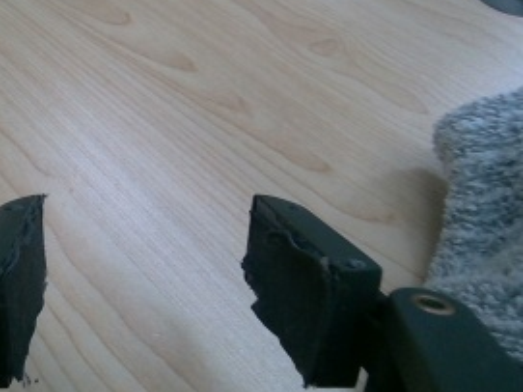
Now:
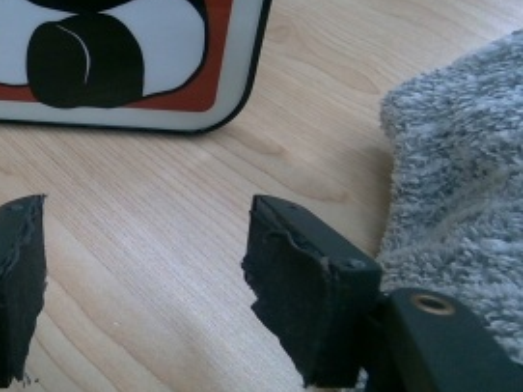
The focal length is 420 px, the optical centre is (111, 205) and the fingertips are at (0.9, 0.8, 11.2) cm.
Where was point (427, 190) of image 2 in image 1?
[485, 218]
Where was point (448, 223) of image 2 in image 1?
[510, 254]
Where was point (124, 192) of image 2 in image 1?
[165, 200]
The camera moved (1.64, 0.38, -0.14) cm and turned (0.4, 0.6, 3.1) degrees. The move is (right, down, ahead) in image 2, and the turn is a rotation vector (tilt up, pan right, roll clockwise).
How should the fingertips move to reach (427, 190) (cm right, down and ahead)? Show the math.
Match in image 1: (485, 218)
Lens distortion: small
Without the rotation = (485, 218) rotated by (-0.4, -0.6, -3.1) degrees = (477, 201)
Disparity in x = 477 - 427 = 50 px
Pixels from centre = 477 - 111 = 366 px
Depth = (focal length · move right - pixels from centre · move ahead) / disparity = (420 · 1.64 - 366 · (-0.14)) / 50 = (688.8 - (-51.24)) / 50 = 740.04 / 50 = 14.8 cm
Right of the camera ≈ 11.3 cm
Down from the camera ≈ -0.6 cm
Offset = (right, down, depth) - fingertips = (11.3, -0.6, 14.8) - (0.9, 0.8, 11.2) = (10.4, -1.4, 3.6) cm
Between the fingers? no
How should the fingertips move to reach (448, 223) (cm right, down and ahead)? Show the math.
Match in image 1: (510, 254)
Lens distortion: small
Without the rotation = (510, 254) rotated by (-0.4, -0.6, -3.1) degrees = (504, 235)
Disparity in x = 504 - 448 = 56 px
Pixels from centre = 504 - 111 = 393 px
Depth = (focal length · move right - pixels from centre · move ahead) / disparity = (420 · 1.64 - 393 · (-0.14)) / 56 = (688.8 - (-55.02)) / 56 = 743.82 / 56 = 13.3 cm
Right of the camera = (x - centre x) · depth / focal length = (448 - 111) · 13.3 / 420 = 10.7 cm
Down from the camera = (y - centre y) · depth / focal length = (223 - 205) · 13.3 / 420 = 0.6 cm
Offset = (right, down, depth) - fingertips = (10.7, 0.6, 13.3) - (0.9, 0.8, 11.2) = (9.8, -0.2, 2.1) cm
Between the fingers? no
